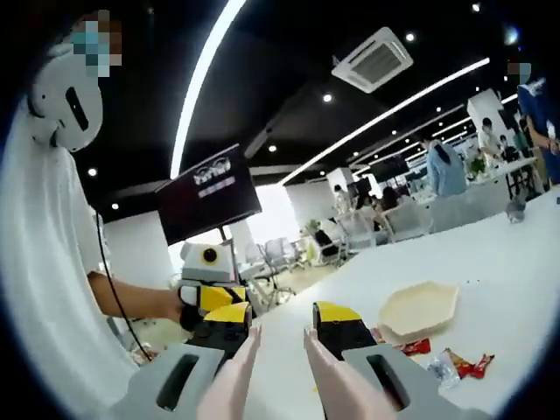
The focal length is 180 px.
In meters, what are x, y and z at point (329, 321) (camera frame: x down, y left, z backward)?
(0.052, -0.023, -0.079)

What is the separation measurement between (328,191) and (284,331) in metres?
5.556

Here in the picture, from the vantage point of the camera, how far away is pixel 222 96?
203.4 centimetres

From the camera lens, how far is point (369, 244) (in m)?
2.023

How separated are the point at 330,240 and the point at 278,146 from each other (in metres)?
2.544

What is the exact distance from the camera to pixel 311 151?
477.6 cm

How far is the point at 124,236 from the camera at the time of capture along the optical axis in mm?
3044

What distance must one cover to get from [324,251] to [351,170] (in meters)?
4.040

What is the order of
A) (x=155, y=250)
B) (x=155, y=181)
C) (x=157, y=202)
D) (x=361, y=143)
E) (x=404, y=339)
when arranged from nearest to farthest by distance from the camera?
(x=404, y=339)
(x=157, y=202)
(x=155, y=181)
(x=155, y=250)
(x=361, y=143)

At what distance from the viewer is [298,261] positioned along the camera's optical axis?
15.001ft

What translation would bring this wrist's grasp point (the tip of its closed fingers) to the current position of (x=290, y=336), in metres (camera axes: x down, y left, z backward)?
(0.294, -0.010, -0.332)

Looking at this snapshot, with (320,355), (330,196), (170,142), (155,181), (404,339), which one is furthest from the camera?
(330,196)

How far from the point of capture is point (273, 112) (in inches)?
109.25

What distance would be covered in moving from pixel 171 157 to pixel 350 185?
3743 mm

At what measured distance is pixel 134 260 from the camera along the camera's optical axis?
9.930 ft

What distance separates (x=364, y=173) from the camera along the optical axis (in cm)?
549.1

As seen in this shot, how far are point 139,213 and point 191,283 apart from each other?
4.602 meters

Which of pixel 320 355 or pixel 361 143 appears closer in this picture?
pixel 320 355

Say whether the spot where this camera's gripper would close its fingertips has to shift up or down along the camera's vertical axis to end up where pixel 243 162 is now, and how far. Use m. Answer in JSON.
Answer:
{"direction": "up", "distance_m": 0.305}

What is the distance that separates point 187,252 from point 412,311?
19.83 inches

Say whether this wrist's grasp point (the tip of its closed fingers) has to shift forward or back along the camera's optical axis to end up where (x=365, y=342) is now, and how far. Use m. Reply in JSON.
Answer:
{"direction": "back", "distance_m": 0.068}

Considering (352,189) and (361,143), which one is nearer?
(352,189)

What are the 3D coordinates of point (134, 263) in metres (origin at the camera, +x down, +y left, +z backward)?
(1.034, 3.293, -3.003)

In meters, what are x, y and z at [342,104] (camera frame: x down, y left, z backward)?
(-2.115, -1.107, -2.893)

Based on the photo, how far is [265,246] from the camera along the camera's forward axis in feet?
10.633

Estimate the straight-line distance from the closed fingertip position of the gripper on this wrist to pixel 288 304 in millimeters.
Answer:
667
